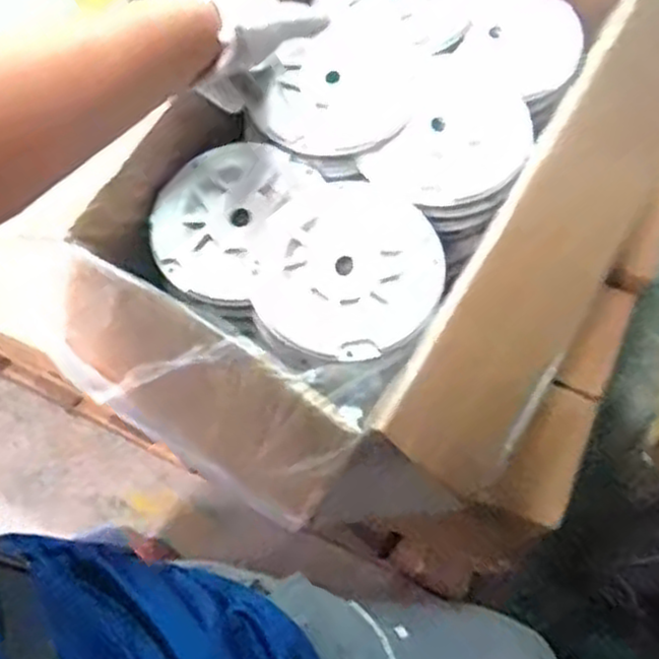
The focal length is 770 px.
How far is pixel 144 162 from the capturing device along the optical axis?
579mm

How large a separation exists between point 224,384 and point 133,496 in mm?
825

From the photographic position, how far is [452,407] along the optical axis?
0.529m

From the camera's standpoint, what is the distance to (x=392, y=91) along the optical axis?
2.041ft

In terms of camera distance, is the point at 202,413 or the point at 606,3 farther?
the point at 606,3

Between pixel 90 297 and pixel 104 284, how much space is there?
0.61 inches

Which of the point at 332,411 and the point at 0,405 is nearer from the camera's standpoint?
the point at 332,411

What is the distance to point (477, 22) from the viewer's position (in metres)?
0.654

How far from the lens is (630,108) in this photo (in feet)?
1.960

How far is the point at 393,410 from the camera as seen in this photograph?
50.1cm

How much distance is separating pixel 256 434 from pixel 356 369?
0.083 metres

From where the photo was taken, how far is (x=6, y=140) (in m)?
0.398

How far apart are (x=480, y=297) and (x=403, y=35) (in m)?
0.257

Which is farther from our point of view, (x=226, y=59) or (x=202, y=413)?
(x=202, y=413)

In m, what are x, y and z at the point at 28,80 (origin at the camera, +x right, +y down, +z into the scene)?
(-0.153, -0.127, 0.390)

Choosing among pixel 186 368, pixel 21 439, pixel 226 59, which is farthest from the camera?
pixel 21 439

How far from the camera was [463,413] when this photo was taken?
0.536m

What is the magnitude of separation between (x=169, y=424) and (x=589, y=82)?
399mm

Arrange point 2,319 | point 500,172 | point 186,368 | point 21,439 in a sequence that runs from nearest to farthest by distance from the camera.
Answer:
point 186,368, point 500,172, point 2,319, point 21,439

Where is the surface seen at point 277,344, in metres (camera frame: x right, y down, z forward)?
(-0.038, 0.011, 0.564)

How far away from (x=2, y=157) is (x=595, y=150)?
1.365 ft

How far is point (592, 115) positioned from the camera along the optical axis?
1.892ft

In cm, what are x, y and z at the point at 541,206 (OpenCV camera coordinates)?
(15.2, -8.8, 55.8)
